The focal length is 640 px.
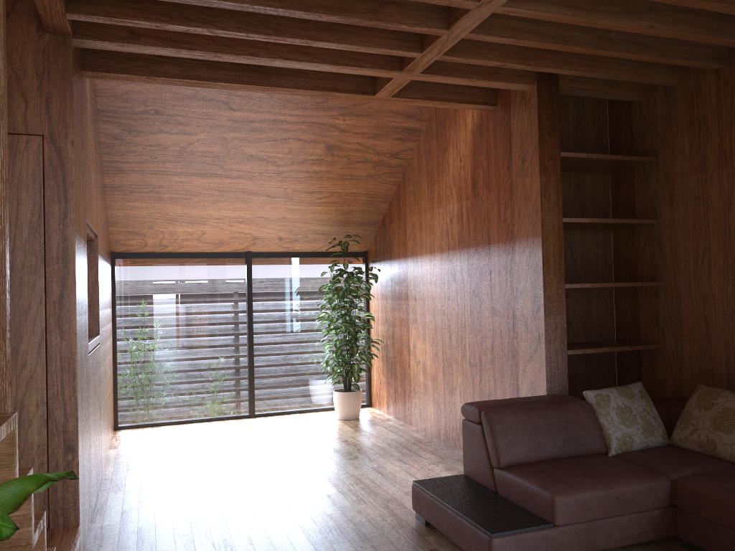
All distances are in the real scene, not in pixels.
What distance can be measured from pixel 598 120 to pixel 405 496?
107 inches

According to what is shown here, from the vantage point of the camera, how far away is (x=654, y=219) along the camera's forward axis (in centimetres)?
390

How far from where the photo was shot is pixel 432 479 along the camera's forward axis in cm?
322

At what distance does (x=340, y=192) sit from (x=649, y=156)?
2.55 m

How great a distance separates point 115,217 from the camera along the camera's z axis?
17.1 feet

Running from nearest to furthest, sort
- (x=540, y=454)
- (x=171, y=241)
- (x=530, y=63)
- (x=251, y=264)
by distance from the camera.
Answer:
(x=540, y=454) < (x=530, y=63) < (x=171, y=241) < (x=251, y=264)

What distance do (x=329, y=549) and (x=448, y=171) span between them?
110 inches

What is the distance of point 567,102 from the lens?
4.17 meters

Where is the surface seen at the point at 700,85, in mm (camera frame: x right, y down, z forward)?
(1805, -1084, 3566)

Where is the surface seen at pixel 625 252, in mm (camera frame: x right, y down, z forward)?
(1612, -171, 4143)

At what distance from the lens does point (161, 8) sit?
2678 mm

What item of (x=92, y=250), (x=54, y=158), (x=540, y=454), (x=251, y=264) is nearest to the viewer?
(x=54, y=158)

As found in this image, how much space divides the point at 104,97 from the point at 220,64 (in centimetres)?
122

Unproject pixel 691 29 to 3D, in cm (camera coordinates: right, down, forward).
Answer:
(145, -115, 294)

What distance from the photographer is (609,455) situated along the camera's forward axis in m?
3.14

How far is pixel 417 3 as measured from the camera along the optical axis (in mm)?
2775

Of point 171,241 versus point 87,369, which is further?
point 171,241

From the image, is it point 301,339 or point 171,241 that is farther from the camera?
point 301,339

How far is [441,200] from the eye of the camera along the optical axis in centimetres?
479

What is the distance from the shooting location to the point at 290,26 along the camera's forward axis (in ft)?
9.41

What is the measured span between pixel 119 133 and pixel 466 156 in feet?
8.00

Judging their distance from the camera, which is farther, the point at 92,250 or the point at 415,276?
the point at 415,276

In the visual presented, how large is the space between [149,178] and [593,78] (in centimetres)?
327
